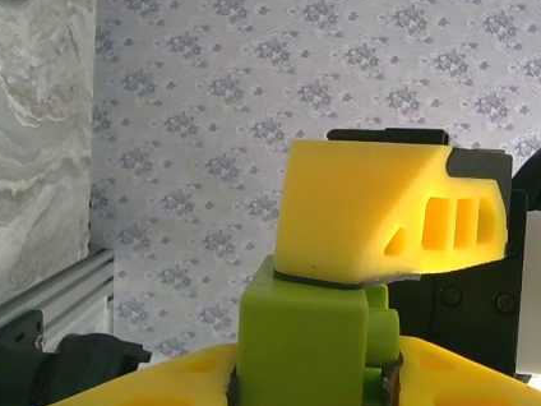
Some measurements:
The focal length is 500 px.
Q: distance from pixel x=394, y=258 to the lime brick at x=297, y=370 in cm? A rough figure will do. Answer in a sentence.
A: The distance is about 3 centimeters.
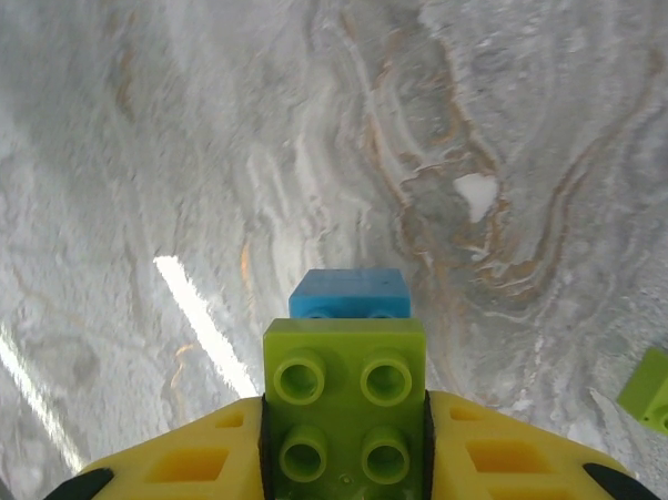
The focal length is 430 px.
Q: distance from the blue brick at x=350, y=293 to pixel x=667, y=114 in cm? A rough figure will do. Answer in a sentence.
A: The distance is about 17 centimeters.
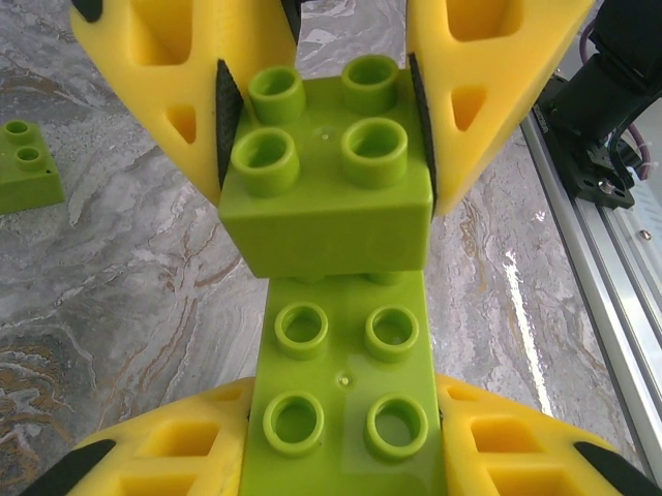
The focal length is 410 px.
Q: distance from the marble table at x=124, y=309 to pixel x=260, y=318 in cm? A rough figure will do. Answer in a sentence.
A: The distance is about 6 centimeters.
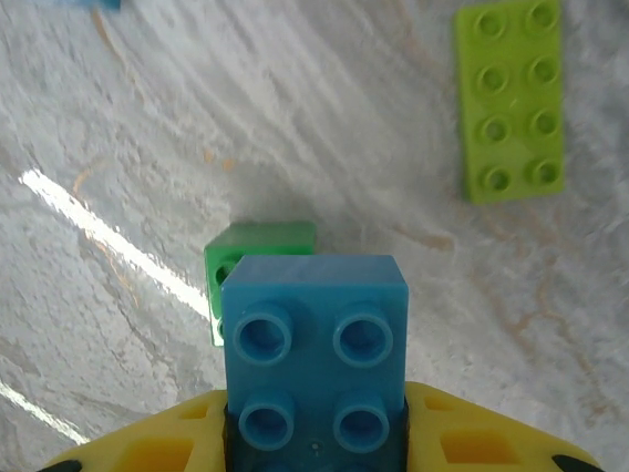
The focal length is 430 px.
Q: distance from the held blue brick at x=318, y=358 to the lime plate at x=509, y=96 in cm? A rough figure will do. Answer in a sentence.
A: The distance is about 11 centimeters.
